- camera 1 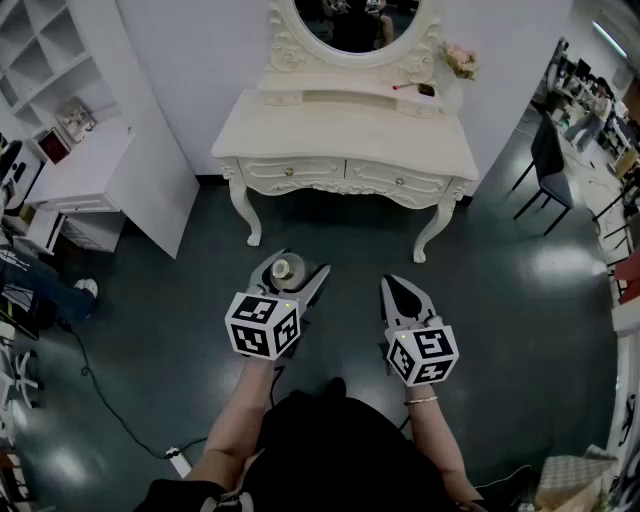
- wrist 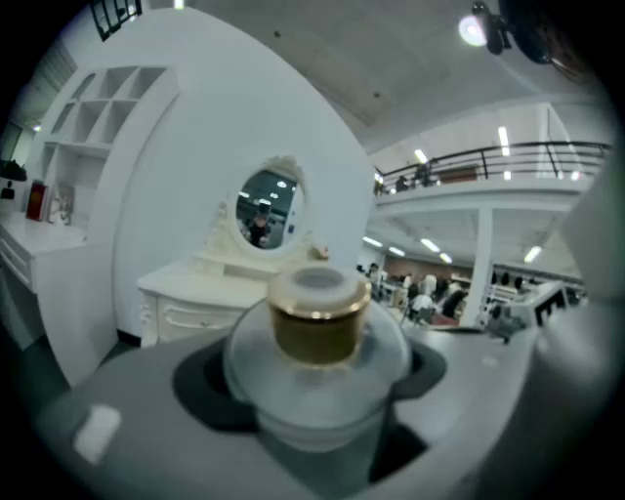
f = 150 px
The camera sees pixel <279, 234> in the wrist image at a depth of 969 mm.
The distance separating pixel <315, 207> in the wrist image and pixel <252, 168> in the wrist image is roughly 502 mm.
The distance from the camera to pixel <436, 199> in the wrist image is 2273 mm.
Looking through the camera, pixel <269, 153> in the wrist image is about 859 mm away.
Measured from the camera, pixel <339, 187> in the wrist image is 1134 mm away.
